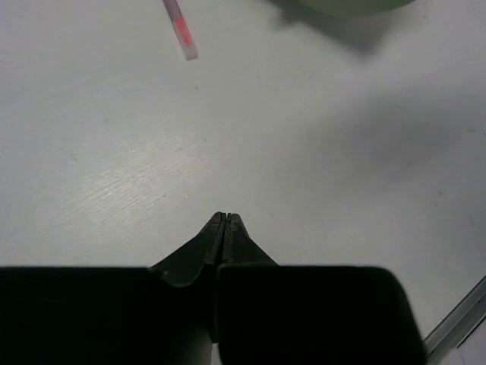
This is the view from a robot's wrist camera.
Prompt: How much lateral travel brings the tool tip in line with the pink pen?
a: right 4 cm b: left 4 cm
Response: b

